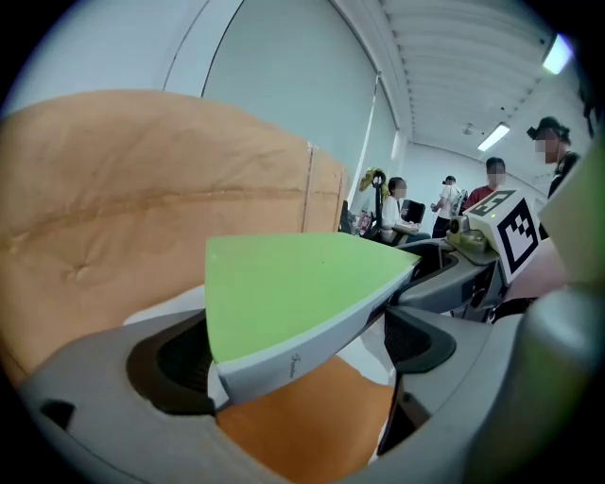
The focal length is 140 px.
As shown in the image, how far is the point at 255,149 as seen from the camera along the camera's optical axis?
35.7 cm

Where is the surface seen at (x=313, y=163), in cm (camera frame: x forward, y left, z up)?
(56.9, -4.9, 33.2)

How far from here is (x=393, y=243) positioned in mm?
1268

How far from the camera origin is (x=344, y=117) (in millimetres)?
939

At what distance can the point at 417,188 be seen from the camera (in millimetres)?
2829

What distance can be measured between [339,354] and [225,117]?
2.620ft

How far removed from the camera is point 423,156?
261.9 centimetres

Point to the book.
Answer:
(293, 293)

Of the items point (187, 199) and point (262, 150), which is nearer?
point (187, 199)

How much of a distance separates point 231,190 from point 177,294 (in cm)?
32.5

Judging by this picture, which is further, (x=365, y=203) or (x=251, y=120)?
(x=365, y=203)

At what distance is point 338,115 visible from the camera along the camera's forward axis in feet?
2.904

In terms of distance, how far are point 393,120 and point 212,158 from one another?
3247 millimetres

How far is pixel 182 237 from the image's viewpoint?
0.292 meters

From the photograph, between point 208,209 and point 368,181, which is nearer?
point 208,209

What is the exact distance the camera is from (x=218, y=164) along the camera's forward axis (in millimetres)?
298

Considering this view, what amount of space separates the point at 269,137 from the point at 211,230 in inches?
12.71

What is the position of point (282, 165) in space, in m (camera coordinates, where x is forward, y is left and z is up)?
(0.453, 0.067, 0.254)
